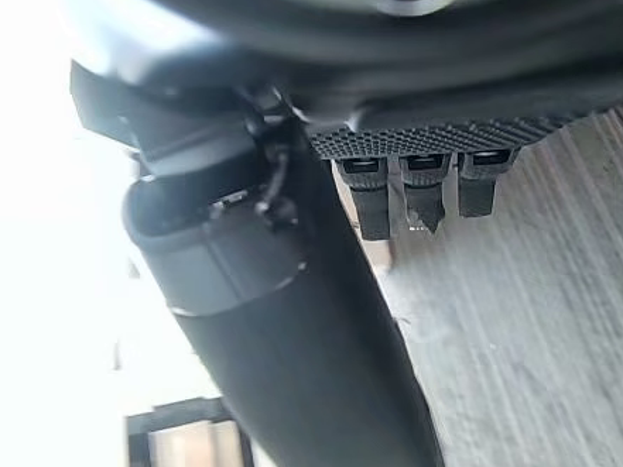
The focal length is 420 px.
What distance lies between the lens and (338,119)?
0.223 ft

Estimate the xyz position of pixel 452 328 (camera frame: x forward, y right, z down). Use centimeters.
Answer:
(102.8, 35.7, 23.9)

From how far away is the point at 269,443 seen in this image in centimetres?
11.6

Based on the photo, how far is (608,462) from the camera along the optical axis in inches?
25.83

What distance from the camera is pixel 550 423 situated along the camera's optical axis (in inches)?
29.98

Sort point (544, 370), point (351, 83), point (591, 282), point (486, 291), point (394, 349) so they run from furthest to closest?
point (486, 291), point (544, 370), point (591, 282), point (394, 349), point (351, 83)

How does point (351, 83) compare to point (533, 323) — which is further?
point (533, 323)

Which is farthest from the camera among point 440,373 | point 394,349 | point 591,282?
point 440,373

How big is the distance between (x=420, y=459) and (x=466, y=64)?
110 millimetres

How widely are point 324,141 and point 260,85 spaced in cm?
4.8

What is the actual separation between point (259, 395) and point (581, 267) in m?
0.806

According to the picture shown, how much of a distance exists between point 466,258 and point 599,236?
328mm

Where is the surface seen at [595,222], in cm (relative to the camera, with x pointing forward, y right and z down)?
(68.9, 49.2, -2.1)

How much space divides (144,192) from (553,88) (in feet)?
0.228

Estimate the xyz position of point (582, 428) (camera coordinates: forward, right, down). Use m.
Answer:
(0.699, 0.493, 0.355)

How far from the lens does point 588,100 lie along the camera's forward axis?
8.1cm

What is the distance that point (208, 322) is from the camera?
0.068 metres

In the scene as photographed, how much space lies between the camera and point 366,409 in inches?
4.14

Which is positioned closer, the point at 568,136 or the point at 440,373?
the point at 568,136

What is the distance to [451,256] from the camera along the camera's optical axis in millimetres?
1030

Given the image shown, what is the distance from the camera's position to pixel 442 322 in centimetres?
106.4

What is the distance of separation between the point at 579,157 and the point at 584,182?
1.85 inches

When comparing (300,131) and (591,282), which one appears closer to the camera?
(300,131)
